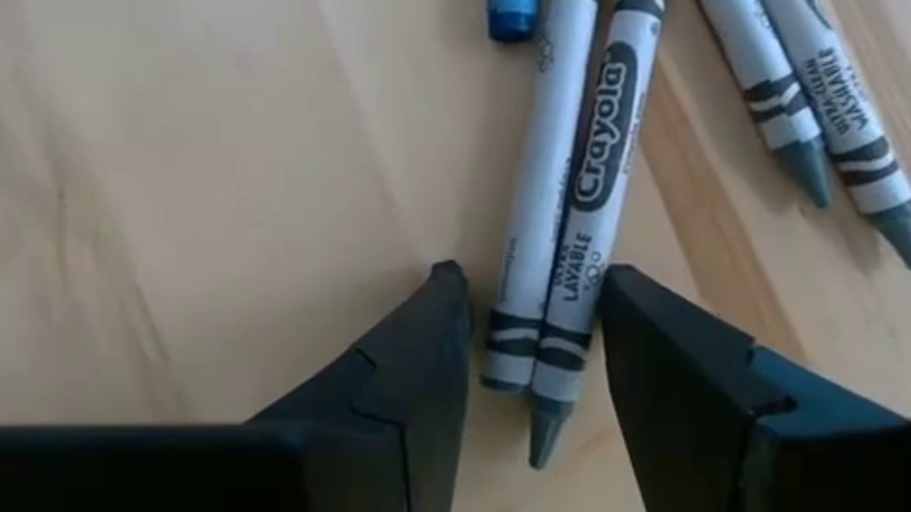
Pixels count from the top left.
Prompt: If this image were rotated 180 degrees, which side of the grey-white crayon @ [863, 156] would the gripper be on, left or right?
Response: right

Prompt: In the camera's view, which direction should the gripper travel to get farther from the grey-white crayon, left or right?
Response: left

